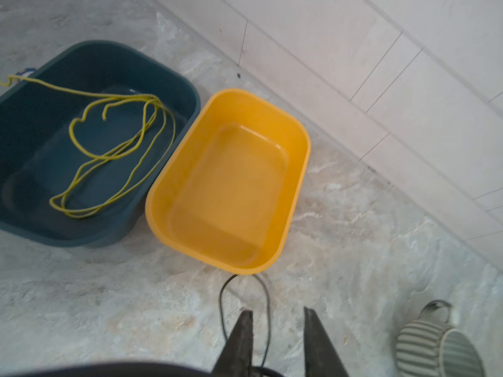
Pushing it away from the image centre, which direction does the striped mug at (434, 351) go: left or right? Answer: Right.
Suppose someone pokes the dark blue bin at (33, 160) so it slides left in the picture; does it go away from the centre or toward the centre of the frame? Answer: Away from the centre.
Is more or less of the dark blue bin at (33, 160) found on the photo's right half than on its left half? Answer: Less.
